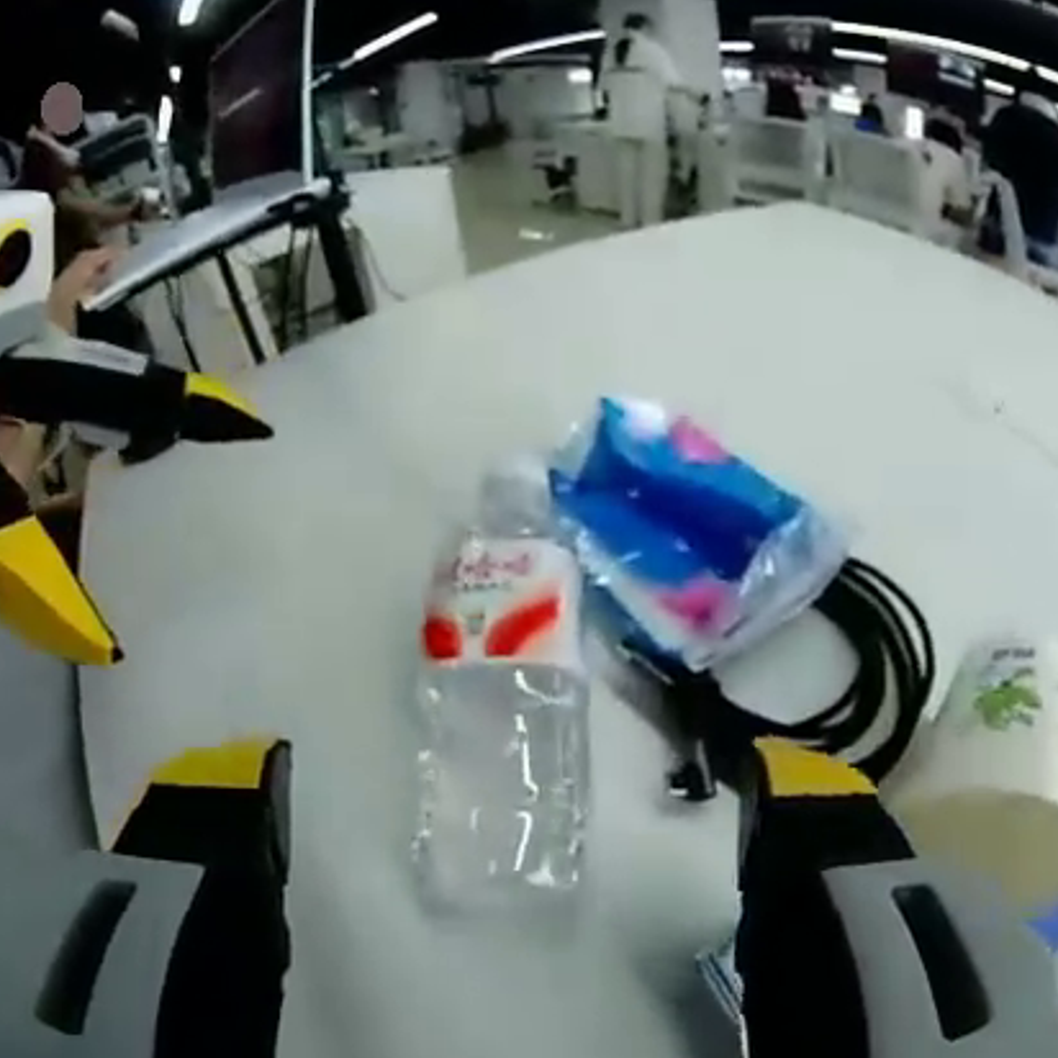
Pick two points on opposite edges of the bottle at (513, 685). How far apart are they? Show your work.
Physical size: about 4.8 cm
Edges: (419, 685), (586, 685)
Size in pixels = 586 - 419 = 167 px
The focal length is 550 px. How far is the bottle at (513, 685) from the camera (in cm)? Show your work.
Depth = focal length * physical size / size in pixels = 550 * 4.8 / 167 = 15.8 cm
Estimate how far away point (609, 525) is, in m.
0.234
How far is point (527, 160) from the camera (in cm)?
450.6
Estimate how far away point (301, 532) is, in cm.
28.6
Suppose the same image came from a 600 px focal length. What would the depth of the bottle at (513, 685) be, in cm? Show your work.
Depth = focal length * physical size / size in pixels = 600 * 4.8 / 167 = 17.2 cm
